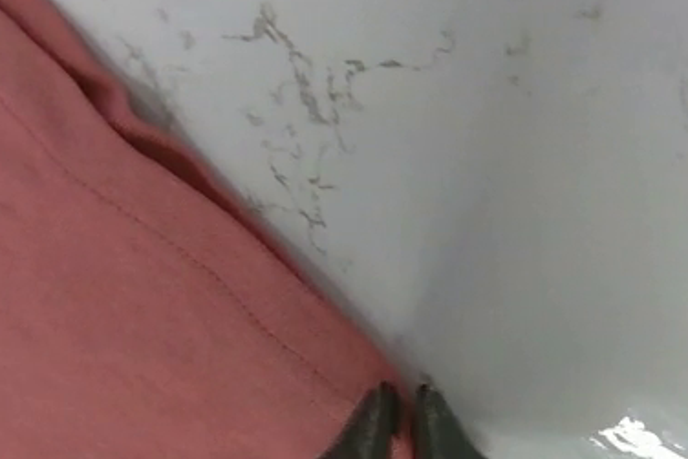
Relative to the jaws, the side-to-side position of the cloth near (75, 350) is 8 centimetres to the left.
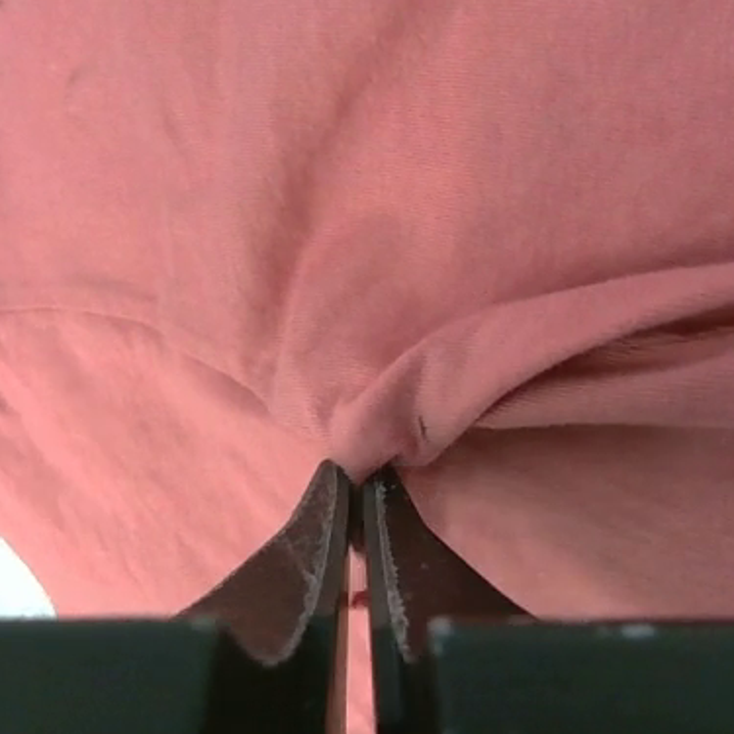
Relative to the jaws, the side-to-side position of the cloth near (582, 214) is 4 centimetres to the right.
